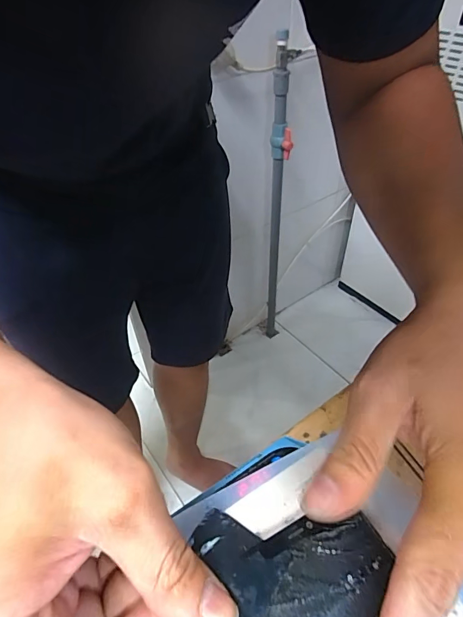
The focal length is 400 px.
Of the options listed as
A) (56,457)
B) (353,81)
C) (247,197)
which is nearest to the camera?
(56,457)

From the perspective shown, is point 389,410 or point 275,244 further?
point 275,244

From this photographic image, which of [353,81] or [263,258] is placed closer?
[353,81]

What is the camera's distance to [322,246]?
1395 mm

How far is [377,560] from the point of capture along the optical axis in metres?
0.163

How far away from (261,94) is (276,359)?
0.751m

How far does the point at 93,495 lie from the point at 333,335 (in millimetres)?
1265

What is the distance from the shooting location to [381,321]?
130.5cm

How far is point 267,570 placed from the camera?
0.162 metres

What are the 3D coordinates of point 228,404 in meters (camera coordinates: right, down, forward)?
(-0.009, 0.285, 1.183)

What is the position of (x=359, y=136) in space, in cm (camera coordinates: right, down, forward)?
(10.2, -13.6, 31.6)

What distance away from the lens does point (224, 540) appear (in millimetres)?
169

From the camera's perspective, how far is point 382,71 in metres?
0.301

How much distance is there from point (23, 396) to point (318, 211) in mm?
1191

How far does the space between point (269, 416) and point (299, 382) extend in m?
0.142

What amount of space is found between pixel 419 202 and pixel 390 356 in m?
0.115

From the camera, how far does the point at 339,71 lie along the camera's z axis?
1.054 ft

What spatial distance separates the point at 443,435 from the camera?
155mm

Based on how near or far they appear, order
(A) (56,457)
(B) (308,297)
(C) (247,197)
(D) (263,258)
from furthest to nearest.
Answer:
1. (B) (308,297)
2. (D) (263,258)
3. (C) (247,197)
4. (A) (56,457)

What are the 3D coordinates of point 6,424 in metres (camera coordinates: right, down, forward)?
(-0.080, 0.041, 0.142)

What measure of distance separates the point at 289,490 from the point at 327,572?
37mm

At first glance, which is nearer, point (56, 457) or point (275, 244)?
point (56, 457)

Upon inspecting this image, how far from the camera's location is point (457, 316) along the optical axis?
18.2 cm
